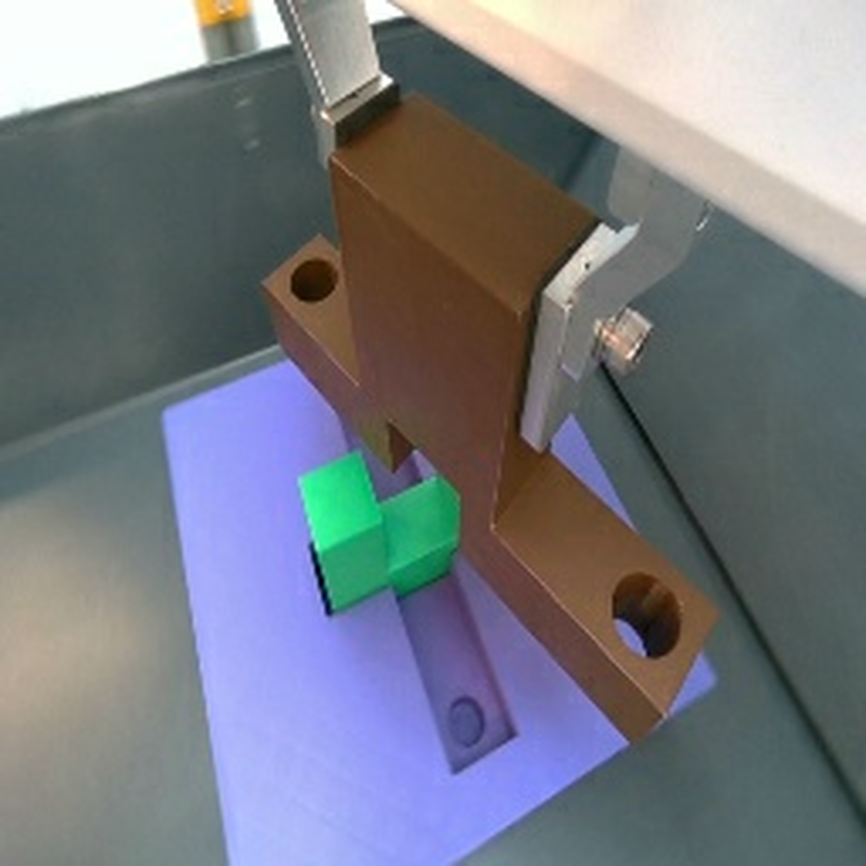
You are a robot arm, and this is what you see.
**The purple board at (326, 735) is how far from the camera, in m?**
0.242

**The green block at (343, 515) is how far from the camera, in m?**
0.231

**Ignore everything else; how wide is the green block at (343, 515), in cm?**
3.1

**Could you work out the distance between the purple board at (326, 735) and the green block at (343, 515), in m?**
0.079

